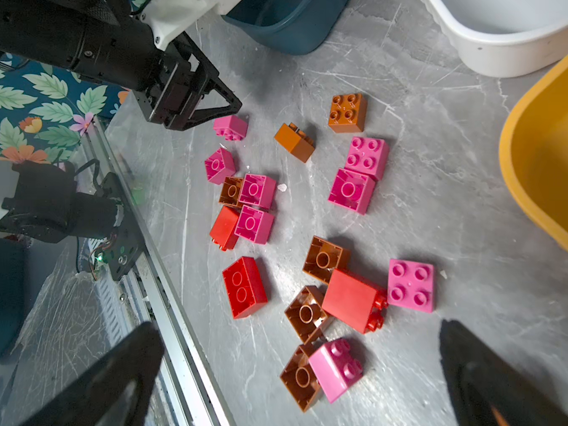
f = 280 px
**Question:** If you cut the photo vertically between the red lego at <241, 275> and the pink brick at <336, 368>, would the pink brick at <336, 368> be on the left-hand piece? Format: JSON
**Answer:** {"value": "no"}

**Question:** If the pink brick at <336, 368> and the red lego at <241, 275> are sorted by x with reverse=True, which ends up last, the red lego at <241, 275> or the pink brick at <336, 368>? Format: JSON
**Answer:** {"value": "the red lego"}

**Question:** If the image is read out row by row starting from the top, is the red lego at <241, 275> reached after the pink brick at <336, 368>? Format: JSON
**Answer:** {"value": "no"}

